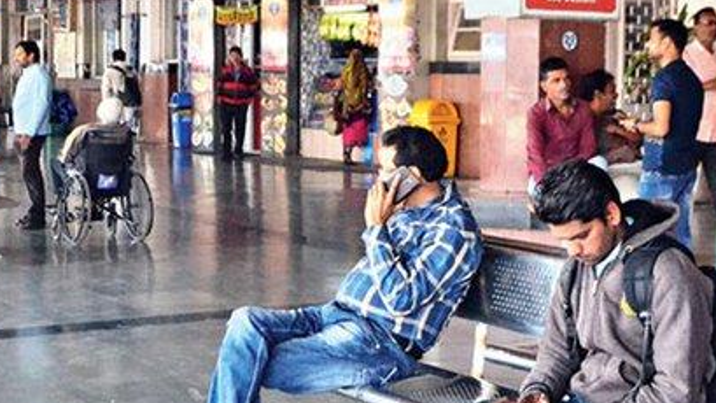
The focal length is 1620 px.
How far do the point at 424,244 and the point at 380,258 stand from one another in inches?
5.4

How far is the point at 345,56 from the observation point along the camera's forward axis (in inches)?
847

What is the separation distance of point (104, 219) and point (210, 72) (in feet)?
40.3

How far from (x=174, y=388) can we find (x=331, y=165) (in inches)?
545

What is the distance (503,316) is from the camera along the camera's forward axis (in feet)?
16.3

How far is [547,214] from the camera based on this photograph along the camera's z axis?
379cm

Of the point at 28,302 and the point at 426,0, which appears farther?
the point at 426,0

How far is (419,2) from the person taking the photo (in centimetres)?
1938

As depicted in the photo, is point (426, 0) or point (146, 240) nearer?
point (146, 240)

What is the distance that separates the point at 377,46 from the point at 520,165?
28.7ft

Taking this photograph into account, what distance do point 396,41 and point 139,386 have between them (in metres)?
13.1

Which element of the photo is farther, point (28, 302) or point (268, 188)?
point (268, 188)

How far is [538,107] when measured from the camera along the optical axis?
8455mm

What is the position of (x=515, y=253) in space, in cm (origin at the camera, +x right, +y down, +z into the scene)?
(48, 16, 492)

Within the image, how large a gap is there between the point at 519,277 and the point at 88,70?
25.0 metres

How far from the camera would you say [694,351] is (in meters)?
3.65

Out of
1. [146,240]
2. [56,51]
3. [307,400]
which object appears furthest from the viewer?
[56,51]

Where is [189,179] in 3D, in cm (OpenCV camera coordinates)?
(-188, -25, 1830)

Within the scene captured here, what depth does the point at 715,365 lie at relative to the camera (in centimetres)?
376

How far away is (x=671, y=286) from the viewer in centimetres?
366

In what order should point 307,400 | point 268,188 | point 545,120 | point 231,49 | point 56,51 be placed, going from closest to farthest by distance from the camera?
point 307,400 → point 545,120 → point 268,188 → point 231,49 → point 56,51

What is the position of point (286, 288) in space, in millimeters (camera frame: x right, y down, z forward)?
(-421, 511, 9609)

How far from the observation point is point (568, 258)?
4.26 metres
